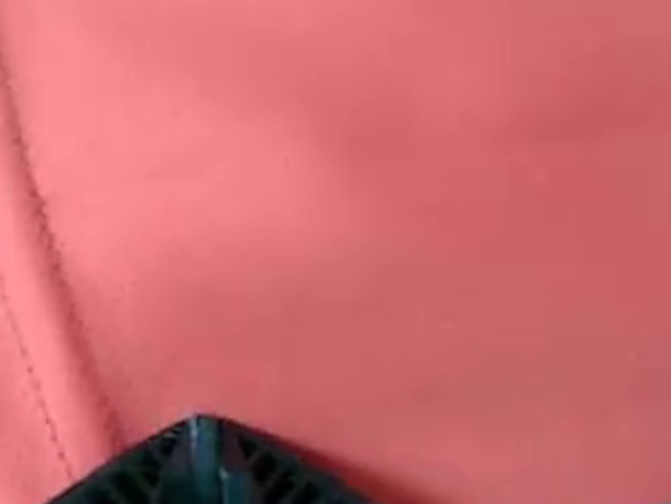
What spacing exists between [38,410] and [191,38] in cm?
5.3

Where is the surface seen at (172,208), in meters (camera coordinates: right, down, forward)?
(-0.021, -0.006, 0.123)

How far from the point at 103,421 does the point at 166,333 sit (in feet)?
0.05

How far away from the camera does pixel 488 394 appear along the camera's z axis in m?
0.13

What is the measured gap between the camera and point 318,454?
0.411ft

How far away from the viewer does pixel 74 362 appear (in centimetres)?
12.1

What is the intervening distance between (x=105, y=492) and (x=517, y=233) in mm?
61

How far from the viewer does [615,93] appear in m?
0.13

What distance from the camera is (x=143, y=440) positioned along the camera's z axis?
0.12 meters

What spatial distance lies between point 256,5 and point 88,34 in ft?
0.07

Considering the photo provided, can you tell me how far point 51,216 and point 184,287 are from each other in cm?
2.0

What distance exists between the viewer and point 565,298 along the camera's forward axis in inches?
4.97

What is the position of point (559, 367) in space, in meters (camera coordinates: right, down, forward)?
(0.029, 0.015, 0.126)

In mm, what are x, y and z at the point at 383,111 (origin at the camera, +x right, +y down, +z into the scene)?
(6, -18, 125)

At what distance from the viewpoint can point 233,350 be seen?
12.4cm

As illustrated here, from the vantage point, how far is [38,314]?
12.1cm

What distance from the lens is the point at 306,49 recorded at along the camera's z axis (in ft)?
0.41
